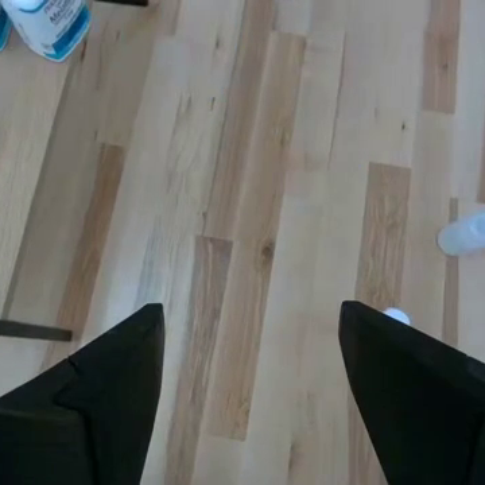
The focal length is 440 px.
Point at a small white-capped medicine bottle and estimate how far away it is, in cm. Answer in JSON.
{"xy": [472, 233], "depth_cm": 40.2}
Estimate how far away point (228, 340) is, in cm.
43.5
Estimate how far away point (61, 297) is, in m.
0.45
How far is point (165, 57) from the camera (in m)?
0.51
